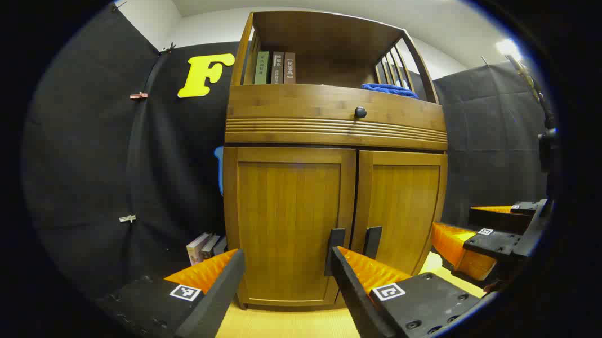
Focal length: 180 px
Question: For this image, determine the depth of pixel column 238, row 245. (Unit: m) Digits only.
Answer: 0.360

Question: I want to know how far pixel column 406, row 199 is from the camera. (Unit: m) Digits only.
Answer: 0.384

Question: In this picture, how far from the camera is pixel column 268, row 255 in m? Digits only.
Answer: 0.373

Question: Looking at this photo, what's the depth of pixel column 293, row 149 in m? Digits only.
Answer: 0.364

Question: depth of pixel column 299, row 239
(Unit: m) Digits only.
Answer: 0.375

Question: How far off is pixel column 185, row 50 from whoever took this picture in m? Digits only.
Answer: 0.683

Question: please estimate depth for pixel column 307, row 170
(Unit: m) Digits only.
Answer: 0.370

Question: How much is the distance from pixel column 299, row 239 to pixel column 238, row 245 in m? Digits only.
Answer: 0.141

